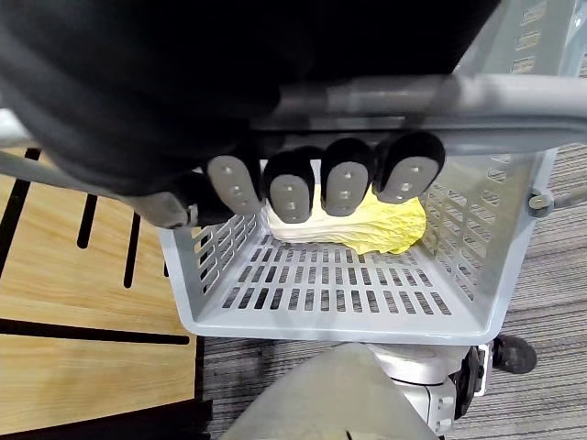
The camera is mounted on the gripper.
Depth of point column 256, row 112 from the viewer? Report lengths in cm.
=> 6.4 cm
Estimate depth: point column 396, row 187. Report lengths in cm.
=> 8.5 cm
Depth to point column 552, row 151, please. Report lengths in cm.
=> 13.1 cm
is point column 116, row 105 nearer to camera compared to point column 329, row 173
Reply YES or NO.
=> YES
What depth would a depth sensor at the camera report for point column 373, row 151? Report lengths in cm.
=> 8.1 cm
Distance, point column 256, row 112 to point column 116, row 105? Report lengths in cm.
=> 2.8 cm
Please tell me the depth of point column 548, row 115 as seen from the camera. Report lengths in cm.
=> 6.6 cm
Straight-line distance, point column 373, row 151 to point column 329, row 173? Report lengths in cm.
=> 1.5 cm
